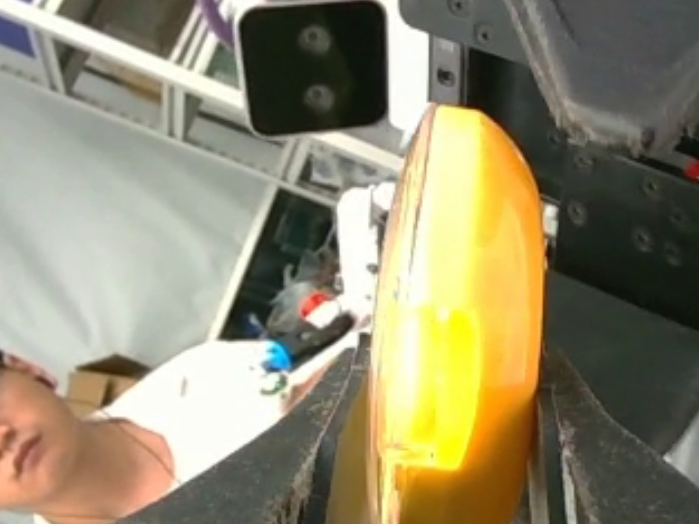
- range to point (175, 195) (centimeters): 262.3
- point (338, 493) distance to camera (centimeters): 9.2
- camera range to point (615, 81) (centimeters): 10.4
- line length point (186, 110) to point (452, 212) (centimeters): 217.6
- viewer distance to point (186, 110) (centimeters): 221.7
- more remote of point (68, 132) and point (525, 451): point (68, 132)
